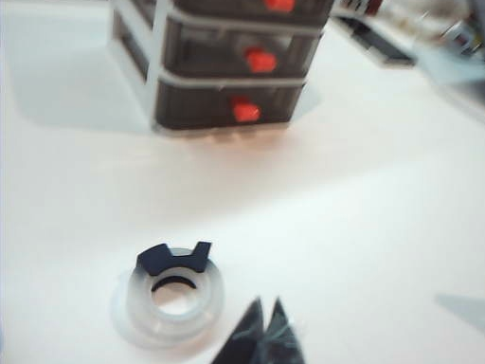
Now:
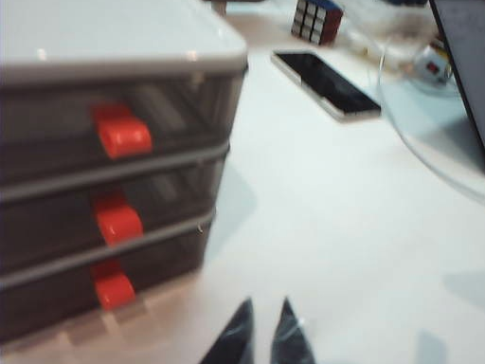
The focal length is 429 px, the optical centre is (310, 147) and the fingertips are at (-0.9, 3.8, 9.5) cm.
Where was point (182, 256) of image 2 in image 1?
[279, 110]
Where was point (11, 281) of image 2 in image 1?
[196, 83]
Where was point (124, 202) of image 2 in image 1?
[263, 51]
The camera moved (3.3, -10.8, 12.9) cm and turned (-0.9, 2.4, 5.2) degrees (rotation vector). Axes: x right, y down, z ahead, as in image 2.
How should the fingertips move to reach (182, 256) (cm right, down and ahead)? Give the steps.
Same point in image 1: (279, 110)
Lens distortion: small
With the camera's turn undone = (279, 110) rotated by (0.9, -2.4, -5.2) degrees = (257, 107)
Parallax in y = 107 − 256 = -149 px
Pixels from centre = 107 − 147 = -40 px
Depth = (focal length × move down − pixels from centre × move ahead) / parallax = (429 × (-10.8) − (-40) × 12.9) / (-149) = (-4633.2 − (-516)) / (-149) = -4117.2 / (-149) = 27.6 cm
Right of the camera = (x − centre x) × depth / focal length = (182 − 310) × 27.6 / 429 = -8.2 cm
Down from the camera = (y − centre y) × depth / focal length = (256 − 147) × 27.6 / 429 = 7.0 cm
From the fingertips = (right, down, depth) − fingertips = (-8.2, 7.0, 27.6) − (-0.9, 3.8, 9.5) = (-7.3, 3.2, 18.1) cm
Between the fingers? no
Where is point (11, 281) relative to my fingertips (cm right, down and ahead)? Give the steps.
Same point in image 1: (196, 83)
Lens distortion: small
With the camera's turn undone = (196, 83) rotated by (0.9, -2.4, -5.2) degrees = (171, 87)
Parallax in y = 87 − 281 = -194 px
Pixels from centre = 87 − 147 = -60 px
Depth = (focal length × move down − pixels from centre × move ahead) / parallax = (429 × (-10.8) − (-60) × 12.9) / (-194) = (-4633.2 − (-774)) / (-194) = -3859.2 / (-194) = 19.9 cm
Right of the camera = (x − centre x) × depth / focal length = (11 − 310) × 19.9 / 429 = -13.9 cm
Down from the camera = (y − centre y) × depth / focal length = (281 − 147) × 19.9 / 429 = 6.2 cm
From the fingertips = (right, down, depth) − fingertips = (-13.9, 6.2, 19.9) − (-0.9, 3.8, 9.5) = (-13.0, 2.4, 10.4) cm
Between the fingers? no
